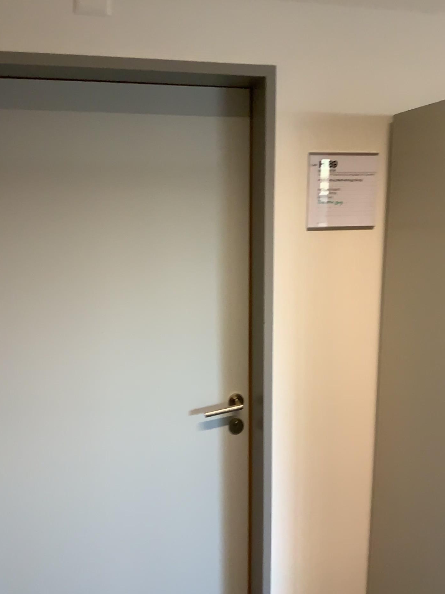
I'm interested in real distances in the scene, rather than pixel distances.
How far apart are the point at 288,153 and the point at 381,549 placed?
127 cm

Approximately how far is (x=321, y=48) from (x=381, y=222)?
517 mm

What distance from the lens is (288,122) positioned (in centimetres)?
142

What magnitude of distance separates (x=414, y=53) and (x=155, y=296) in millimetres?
1041

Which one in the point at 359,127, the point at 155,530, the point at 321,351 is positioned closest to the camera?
the point at 359,127

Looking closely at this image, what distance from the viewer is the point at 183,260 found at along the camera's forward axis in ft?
5.12

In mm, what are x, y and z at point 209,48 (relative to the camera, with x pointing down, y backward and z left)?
(-656, -1341, 34)

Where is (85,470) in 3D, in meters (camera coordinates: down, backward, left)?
(0.55, -1.61, 0.43)

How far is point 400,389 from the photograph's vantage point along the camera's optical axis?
1.48 meters

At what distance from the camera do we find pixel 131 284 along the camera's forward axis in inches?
60.3

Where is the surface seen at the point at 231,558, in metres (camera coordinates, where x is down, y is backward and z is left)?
(0.91, -1.77, -0.03)

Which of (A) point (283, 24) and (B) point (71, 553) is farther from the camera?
(B) point (71, 553)

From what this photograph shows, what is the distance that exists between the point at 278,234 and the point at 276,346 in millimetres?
337

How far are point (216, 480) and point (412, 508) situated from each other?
2.03 feet

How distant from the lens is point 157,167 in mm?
1490

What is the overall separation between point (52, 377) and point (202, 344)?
0.47 meters

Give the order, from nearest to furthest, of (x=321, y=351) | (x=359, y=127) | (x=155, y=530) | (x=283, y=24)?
(x=283, y=24) < (x=359, y=127) < (x=321, y=351) < (x=155, y=530)

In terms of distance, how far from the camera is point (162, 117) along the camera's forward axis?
4.82ft

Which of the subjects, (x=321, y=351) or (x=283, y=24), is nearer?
(x=283, y=24)

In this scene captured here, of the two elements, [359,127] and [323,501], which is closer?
[359,127]

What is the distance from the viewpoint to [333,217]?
59.1 inches

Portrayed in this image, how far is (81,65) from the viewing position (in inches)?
50.8

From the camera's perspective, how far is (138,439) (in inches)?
64.0
